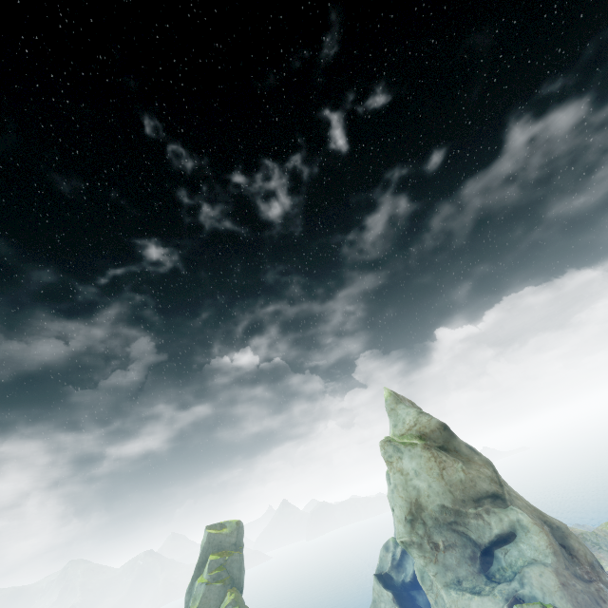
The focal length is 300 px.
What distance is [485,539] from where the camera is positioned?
3000 centimetres

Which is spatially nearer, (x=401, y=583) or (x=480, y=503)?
(x=480, y=503)

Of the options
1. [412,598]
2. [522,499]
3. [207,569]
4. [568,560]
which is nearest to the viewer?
[568,560]

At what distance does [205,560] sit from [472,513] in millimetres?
44093

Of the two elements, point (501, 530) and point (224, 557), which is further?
point (224, 557)

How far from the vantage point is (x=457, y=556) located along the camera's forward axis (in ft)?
99.5

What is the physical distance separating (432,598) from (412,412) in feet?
59.9

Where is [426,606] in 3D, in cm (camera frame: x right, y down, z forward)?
(1641, 4068, 4088)

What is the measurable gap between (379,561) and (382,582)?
14.5 ft

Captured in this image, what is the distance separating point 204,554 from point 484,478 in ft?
152

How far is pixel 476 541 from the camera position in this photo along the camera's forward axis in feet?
99.6

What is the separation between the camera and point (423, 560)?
102ft

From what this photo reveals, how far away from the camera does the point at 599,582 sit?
2561cm

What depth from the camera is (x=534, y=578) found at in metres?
25.5

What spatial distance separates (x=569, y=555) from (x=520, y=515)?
433 centimetres

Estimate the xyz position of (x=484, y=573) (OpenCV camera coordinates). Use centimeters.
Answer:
(1717, 2569, 2900)

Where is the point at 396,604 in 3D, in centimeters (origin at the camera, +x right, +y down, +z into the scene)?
(1251, 4061, 4106)

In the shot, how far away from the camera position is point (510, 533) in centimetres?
2939

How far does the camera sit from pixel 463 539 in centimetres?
3095

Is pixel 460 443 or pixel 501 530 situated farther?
pixel 460 443

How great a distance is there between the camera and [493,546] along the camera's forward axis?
29.7 meters

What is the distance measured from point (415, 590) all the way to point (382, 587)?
460 cm

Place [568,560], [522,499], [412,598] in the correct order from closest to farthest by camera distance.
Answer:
[568,560]
[522,499]
[412,598]
